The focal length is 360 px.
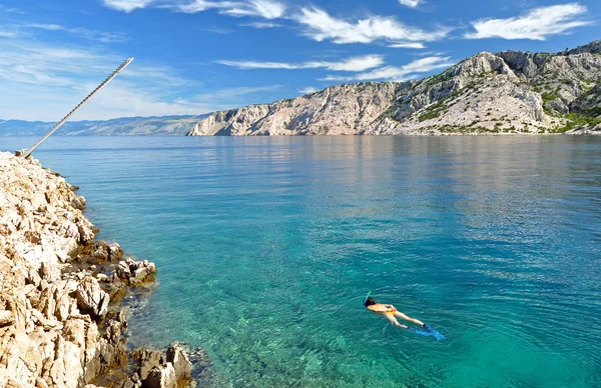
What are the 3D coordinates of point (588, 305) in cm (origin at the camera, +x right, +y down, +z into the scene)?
(1431, 555, 1784)

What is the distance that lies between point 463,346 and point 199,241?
21816mm

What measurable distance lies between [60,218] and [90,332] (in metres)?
20.7

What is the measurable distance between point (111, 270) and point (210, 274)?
6.82m

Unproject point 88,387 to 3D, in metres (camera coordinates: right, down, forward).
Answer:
(-7.19, 6.57, 12.18)

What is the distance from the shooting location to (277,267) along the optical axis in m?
25.0

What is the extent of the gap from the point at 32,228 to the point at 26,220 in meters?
0.76

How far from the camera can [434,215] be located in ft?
117

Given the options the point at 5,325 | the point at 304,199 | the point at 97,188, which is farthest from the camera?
the point at 97,188

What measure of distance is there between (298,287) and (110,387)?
11151 millimetres

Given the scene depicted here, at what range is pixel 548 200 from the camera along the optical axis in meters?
39.8

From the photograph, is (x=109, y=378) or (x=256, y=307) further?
(x=256, y=307)

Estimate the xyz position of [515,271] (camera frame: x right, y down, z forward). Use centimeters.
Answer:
(1328, 480, 2219)

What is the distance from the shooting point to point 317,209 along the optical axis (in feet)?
132

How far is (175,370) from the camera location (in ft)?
45.1

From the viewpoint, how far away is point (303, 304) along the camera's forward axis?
19.8 m

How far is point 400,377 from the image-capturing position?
45.8ft

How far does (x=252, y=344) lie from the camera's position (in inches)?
642

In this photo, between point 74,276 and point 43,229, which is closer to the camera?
point 74,276

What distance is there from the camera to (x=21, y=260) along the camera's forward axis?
1761 cm

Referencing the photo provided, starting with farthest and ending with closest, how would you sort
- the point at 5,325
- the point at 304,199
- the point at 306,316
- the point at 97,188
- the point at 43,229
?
the point at 97,188 → the point at 304,199 → the point at 43,229 → the point at 306,316 → the point at 5,325

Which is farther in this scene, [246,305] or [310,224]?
[310,224]

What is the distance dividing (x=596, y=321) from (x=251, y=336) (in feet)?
52.5
